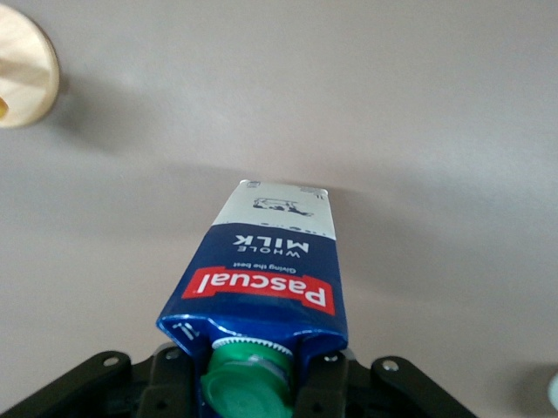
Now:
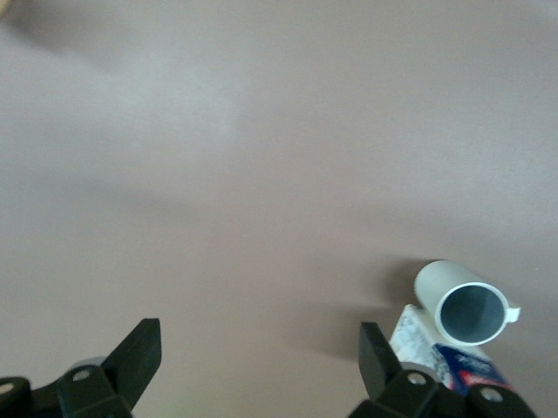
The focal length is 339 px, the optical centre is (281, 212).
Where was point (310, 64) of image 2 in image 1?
[427, 155]
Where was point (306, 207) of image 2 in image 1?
[419, 312]
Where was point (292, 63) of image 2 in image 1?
[405, 153]
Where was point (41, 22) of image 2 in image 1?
[95, 119]
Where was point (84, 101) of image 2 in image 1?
[150, 207]
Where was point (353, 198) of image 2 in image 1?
[474, 300]
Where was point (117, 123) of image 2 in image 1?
[192, 230]
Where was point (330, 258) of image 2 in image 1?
[446, 364]
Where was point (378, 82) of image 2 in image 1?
[506, 171]
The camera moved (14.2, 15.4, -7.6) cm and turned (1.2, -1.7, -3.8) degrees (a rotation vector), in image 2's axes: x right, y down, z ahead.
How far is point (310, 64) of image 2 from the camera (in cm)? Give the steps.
Same point in image 1: (427, 155)
Lens distortion: small
Corrected for the turn = (427, 155) rotated by (-1.2, 1.7, 3.8) degrees = (442, 172)
Disparity in x = 442 - 310 = 132 px
Pixels from centre = 442 - 281 = 161 px
Depth = (focal length · move right - pixels from centre · move ahead) / disparity = (339 · 14.2 - 161 · (-7.6)) / 132 = (4813.8 - (-1223.6)) / 132 = 6037.4 / 132 = 45.7 cm
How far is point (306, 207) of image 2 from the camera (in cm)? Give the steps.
Same point in image 1: (419, 312)
Lens distortion: small
Corrected for the turn = (419, 312) rotated by (-1.2, 1.7, 3.8) degrees = (425, 331)
Disparity in y = 331 - 207 = 124 px
Pixels from centre = 331 - 212 = 119 px
Depth = (focal length · move down - pixels from centre · move ahead) / disparity = (339 · 15.4 - 119 · (-7.6)) / 124 = (5220.6 - (-904.4)) / 124 = 6125 / 124 = 49.4 cm
